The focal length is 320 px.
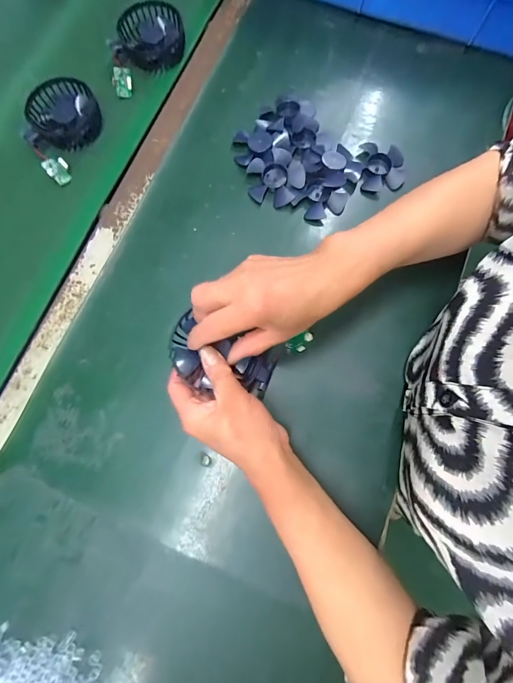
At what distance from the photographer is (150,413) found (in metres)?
0.354

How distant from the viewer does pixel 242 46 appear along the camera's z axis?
1.471 ft

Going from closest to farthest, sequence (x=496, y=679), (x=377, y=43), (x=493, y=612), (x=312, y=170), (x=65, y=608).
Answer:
(x=493, y=612) → (x=496, y=679) → (x=65, y=608) → (x=312, y=170) → (x=377, y=43)

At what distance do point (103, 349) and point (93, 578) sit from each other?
0.753 feet

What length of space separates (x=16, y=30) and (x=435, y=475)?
0.779 m

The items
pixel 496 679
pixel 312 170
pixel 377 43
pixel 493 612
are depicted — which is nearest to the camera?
pixel 493 612

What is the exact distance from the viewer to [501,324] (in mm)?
220

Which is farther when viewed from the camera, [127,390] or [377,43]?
[377,43]

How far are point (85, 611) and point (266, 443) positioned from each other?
25.3cm

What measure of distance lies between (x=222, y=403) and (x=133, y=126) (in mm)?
423

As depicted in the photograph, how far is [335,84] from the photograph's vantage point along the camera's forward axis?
0.445m

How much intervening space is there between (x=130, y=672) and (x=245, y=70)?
2.341 ft

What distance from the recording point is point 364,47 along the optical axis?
46.2 cm

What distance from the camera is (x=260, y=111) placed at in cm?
43.1

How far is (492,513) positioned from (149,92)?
60.6 centimetres

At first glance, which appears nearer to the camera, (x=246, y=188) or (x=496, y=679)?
(x=496, y=679)

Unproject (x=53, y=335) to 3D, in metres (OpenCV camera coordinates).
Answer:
(-0.235, -0.007, 0.373)

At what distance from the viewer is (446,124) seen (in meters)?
0.440

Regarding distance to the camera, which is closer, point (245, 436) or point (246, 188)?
point (245, 436)

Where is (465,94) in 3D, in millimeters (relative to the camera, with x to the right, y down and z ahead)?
(288, -340, 444)

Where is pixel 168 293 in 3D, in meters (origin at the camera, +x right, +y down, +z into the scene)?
(-0.103, -0.056, 0.377)

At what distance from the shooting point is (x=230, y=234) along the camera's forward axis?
399 millimetres

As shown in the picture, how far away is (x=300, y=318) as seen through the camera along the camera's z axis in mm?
261
